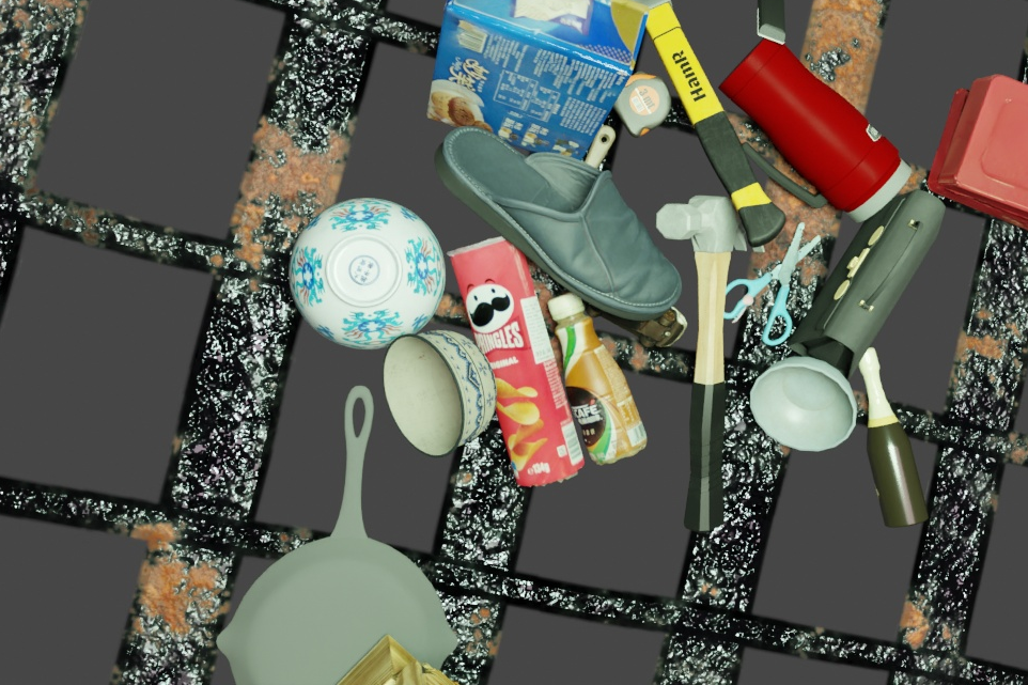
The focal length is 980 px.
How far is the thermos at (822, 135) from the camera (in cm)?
99.1
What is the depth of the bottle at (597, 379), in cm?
94.7
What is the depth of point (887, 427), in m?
0.998
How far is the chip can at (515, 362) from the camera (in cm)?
92.7
